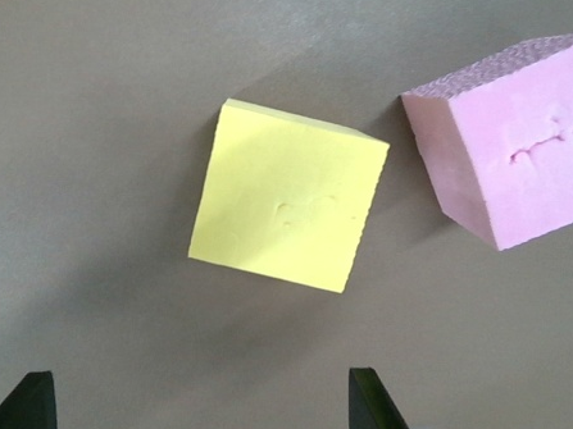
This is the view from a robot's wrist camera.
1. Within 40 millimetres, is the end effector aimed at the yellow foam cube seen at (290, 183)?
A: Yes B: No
B
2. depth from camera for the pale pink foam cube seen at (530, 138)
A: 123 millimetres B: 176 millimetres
B
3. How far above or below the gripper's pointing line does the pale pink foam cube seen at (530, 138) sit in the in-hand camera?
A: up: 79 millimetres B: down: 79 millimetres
A
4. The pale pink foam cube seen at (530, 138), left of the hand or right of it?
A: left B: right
B
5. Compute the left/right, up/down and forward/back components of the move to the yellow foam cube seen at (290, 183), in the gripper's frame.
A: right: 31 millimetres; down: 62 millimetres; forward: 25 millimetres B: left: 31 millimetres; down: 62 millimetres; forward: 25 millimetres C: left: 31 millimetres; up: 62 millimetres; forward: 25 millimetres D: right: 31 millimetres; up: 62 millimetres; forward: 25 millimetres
D
